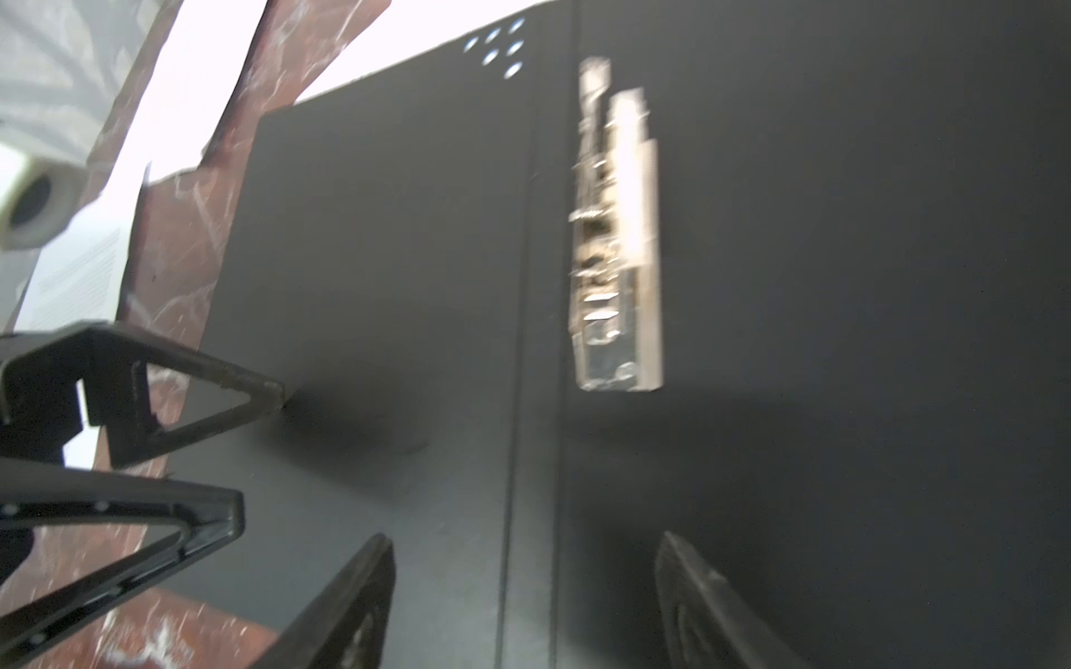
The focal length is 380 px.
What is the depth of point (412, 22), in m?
0.260
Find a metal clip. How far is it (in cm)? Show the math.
Location: (615, 308)
Endpoints: (573, 225), (657, 223)
Span in the image = sqrt((657 - 573)^2 + (225 - 223)^2) = 84 px
Physical span ≈ 3.4 cm
Depth = focal length * physical span / span in the image = 380 * 3.4 / 84 = 15.4 cm
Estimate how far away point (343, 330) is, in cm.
20.4
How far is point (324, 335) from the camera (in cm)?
20.9
